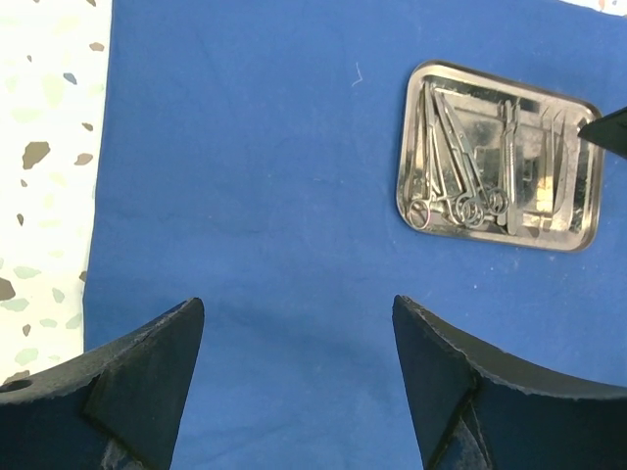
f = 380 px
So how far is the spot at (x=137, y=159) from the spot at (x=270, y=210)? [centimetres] Going straight from the spot at (x=137, y=159) to the spot at (x=270, y=210) covers 11.2 centimeters.
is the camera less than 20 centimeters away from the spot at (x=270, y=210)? no
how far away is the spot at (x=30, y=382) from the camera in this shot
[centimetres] Looking through the camera, the spot at (x=30, y=382) is about 7.4 centimeters away.
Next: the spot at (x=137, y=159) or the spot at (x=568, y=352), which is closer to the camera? Depth-wise, of the spot at (x=137, y=159) and the spot at (x=568, y=352), the nearer is the spot at (x=137, y=159).
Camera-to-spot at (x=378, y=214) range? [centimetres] The spot at (x=378, y=214) sits 35.2 centimeters from the camera.
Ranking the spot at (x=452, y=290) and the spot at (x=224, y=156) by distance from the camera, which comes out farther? Comparing how far the spot at (x=452, y=290) and the spot at (x=224, y=156) are from the camera, the farther is the spot at (x=452, y=290).
